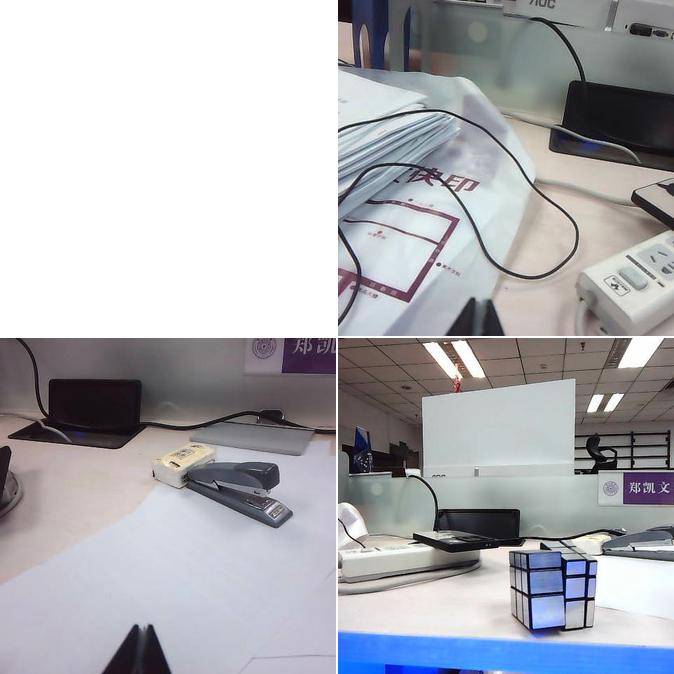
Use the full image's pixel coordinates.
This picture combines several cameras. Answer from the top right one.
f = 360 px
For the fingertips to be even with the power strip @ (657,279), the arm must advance 14.5 centimeters.
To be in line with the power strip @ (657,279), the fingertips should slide 12.2 centimeters right.
